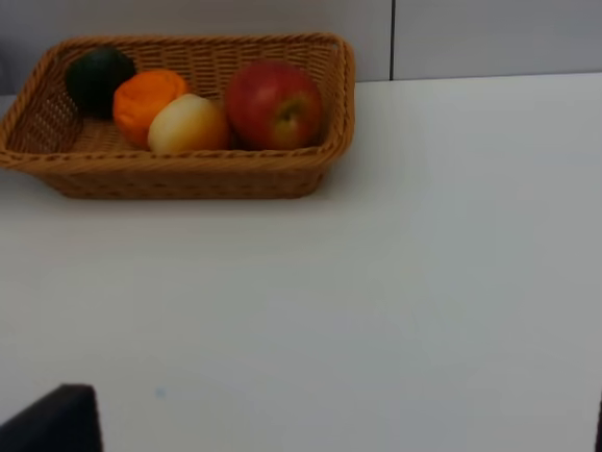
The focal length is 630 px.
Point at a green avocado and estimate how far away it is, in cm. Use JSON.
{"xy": [97, 76], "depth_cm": 59.4}
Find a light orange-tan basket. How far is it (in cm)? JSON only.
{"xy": [189, 180], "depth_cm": 53.0}
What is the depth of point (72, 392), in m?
0.11
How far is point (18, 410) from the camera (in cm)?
42.7
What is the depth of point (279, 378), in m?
0.44
